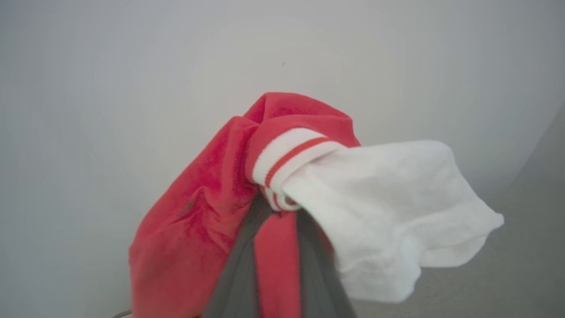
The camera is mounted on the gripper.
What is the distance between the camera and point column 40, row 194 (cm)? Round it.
40 cm
